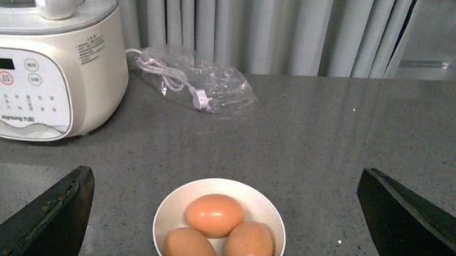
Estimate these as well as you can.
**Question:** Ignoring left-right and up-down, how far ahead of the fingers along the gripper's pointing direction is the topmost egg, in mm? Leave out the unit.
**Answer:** 138

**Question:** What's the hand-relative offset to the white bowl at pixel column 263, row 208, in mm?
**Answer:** right: 59, down: 177 and forward: 147

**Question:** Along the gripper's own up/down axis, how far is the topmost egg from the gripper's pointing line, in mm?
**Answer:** down: 175

